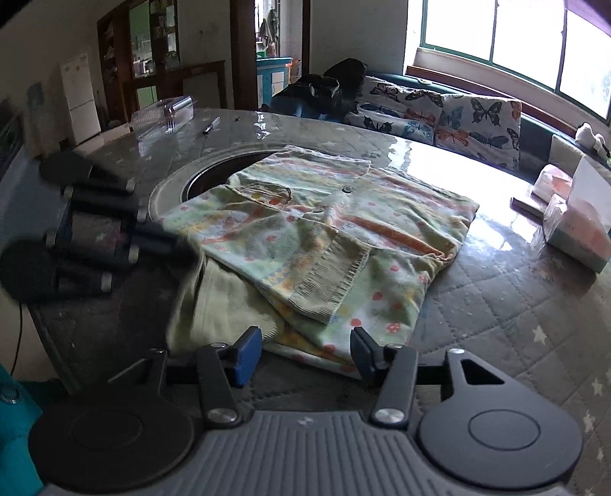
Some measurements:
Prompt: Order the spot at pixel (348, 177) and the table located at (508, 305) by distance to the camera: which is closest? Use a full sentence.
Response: Of the two, the spot at pixel (348, 177) and the table located at (508, 305), the one nearest the camera is the table located at (508, 305).

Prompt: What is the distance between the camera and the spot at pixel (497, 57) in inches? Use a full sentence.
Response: The camera sees the spot at pixel (497, 57) at a depth of 62.7 in.

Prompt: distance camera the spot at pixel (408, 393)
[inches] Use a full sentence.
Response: The spot at pixel (408, 393) lies at roughly 2.6 in from the camera.

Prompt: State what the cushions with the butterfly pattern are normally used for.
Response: They are used to make a seat more comfortable to sit on or lean against.

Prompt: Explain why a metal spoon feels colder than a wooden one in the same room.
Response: Metal conducts heat away from your hand faster than wood does.

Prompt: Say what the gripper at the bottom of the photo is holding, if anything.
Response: Nothing

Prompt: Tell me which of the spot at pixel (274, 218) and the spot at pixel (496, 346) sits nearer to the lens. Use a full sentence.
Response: Checking the spot at pixel (274, 218) against the spot at pixel (496, 346), the one with less depth is the spot at pixel (496, 346).

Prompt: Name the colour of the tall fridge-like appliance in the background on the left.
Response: White

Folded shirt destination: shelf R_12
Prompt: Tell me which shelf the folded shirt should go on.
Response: The folded shirt should go on shelf R_12.

